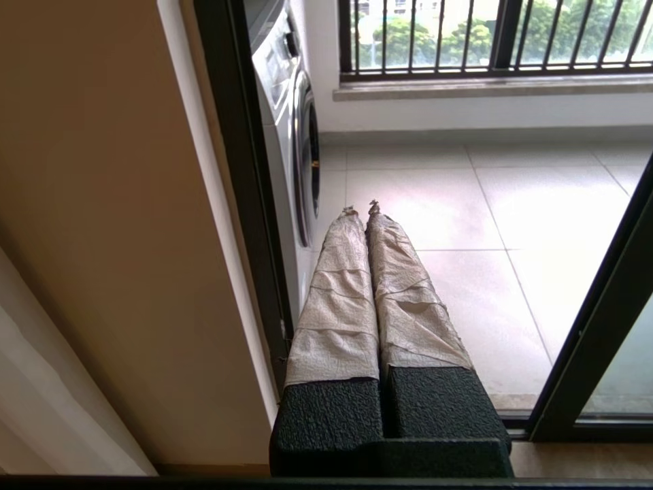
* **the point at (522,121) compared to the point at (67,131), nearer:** the point at (67,131)
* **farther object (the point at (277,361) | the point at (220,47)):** the point at (277,361)
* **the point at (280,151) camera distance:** 99 cm
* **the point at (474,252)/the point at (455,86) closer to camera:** the point at (474,252)
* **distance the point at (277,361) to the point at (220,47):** 65 cm
